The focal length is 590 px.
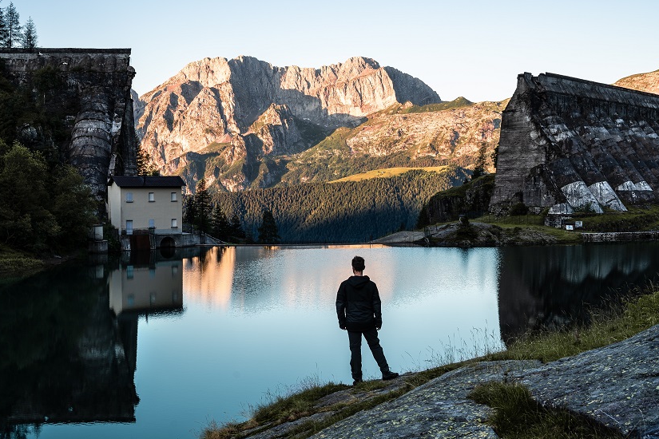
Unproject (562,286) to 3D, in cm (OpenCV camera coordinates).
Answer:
(1700, 487, 4276)

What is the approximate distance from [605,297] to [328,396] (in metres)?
24.4

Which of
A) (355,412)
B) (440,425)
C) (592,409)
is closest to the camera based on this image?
(592,409)

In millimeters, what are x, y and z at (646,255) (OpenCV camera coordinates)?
(35788, 4122, 66058)

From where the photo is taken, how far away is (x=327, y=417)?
38.4 ft

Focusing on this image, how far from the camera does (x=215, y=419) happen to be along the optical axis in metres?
16.9

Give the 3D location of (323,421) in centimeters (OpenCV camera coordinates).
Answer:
(-12, 383, 1117)

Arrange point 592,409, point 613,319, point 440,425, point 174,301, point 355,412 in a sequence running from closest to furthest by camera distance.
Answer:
point 592,409, point 440,425, point 355,412, point 613,319, point 174,301

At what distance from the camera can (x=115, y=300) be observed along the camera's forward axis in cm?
4130

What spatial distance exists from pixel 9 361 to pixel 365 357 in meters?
14.3

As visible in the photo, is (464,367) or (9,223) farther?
(9,223)

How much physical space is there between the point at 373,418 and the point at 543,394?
9.33 feet

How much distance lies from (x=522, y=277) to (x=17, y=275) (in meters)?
44.0

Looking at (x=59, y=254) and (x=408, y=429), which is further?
(x=59, y=254)

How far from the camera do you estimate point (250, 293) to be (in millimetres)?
44202

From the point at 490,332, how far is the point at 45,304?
2766cm

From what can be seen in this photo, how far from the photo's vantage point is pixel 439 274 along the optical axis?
5524 centimetres

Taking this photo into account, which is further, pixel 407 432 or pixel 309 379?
pixel 309 379

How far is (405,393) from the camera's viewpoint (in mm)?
11551

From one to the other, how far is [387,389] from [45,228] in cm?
6279

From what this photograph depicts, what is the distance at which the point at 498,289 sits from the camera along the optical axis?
42997mm

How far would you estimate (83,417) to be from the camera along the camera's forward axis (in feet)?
57.2

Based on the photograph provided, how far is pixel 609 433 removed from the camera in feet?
20.8
